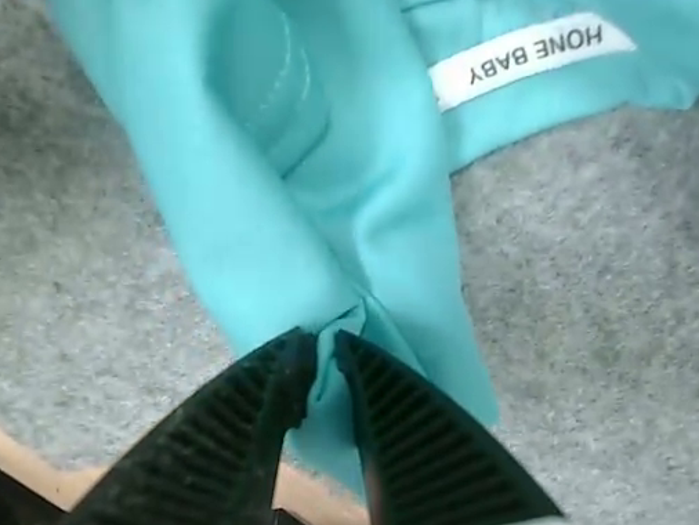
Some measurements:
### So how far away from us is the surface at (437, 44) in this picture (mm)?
Approximately 127 millimeters

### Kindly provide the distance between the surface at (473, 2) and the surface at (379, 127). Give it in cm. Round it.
Approximately 3 centimeters

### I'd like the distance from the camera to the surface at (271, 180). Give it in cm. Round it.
Approximately 13 centimeters

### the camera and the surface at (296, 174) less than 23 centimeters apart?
Yep

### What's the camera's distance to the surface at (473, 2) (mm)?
Approximately 124 millimeters

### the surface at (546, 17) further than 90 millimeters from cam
Yep

